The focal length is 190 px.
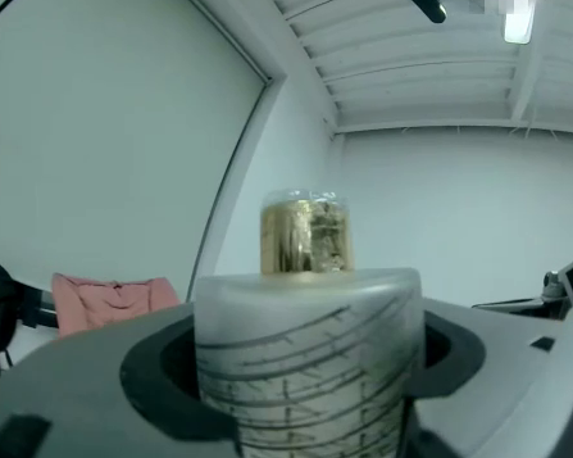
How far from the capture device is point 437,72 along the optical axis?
1.091 m

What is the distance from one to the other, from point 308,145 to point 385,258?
1341 millimetres

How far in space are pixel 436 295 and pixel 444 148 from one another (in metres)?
1.463

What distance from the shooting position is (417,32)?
0.842 m

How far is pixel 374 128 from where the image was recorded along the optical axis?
73.88 inches

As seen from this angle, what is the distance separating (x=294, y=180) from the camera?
1.720 m

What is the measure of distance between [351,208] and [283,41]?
5.741ft

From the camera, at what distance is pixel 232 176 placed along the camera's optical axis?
137.1 centimetres

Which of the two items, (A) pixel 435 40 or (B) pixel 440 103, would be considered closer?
(A) pixel 435 40

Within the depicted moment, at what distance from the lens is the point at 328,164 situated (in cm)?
216.9

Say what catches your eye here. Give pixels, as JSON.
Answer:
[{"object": "gold cap", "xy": [305, 235]}]

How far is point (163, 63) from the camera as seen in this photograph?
864 millimetres

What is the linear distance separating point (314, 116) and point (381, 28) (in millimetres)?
1085

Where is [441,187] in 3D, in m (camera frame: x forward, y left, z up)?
(1.465, -1.467, 0.346)

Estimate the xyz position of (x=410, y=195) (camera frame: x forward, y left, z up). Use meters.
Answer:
(1.624, -1.202, 0.295)

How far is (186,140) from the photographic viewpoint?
113.5cm

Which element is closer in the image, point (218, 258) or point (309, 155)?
point (218, 258)
